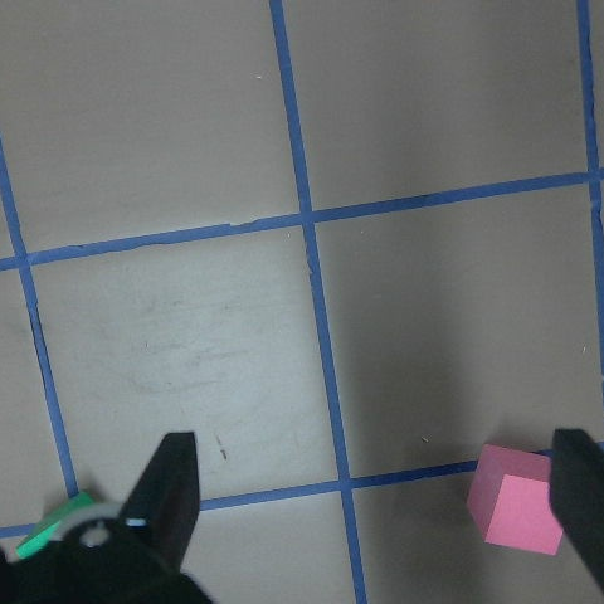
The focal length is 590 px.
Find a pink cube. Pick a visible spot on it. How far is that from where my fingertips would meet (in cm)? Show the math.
Where the fingertips would meet: pixel (373, 442), depth ≈ 15.9 cm
Pink cube: pixel (510, 493), depth ≈ 46.4 cm
Ahead = object depth - fingertip depth = 46.4 - 15.9 = 30.5 cm
Right of the fingertips ≈ 13.0 cm
Down from the fingertips ≈ 11.4 cm
Straight-line distance = √(ahead² + right² + down²) = √(30.5² + 13.0² + 11.4²) = 35.1 cm
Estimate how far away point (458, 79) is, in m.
0.467
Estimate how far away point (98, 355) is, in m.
0.496
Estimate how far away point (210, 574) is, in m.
0.531
